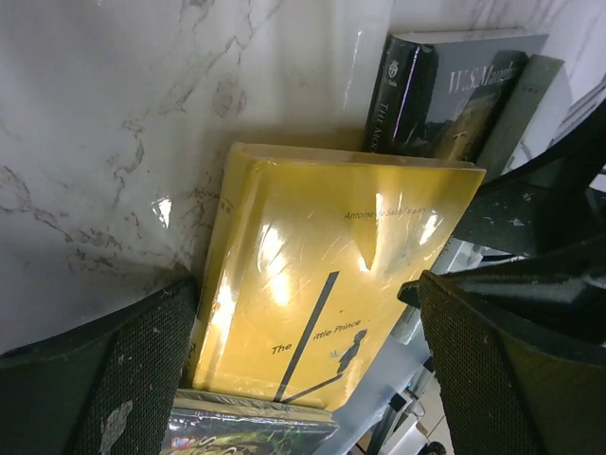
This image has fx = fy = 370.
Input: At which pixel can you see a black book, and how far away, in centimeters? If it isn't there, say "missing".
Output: (445, 90), 17 cm
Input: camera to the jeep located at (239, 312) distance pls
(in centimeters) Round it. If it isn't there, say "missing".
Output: missing
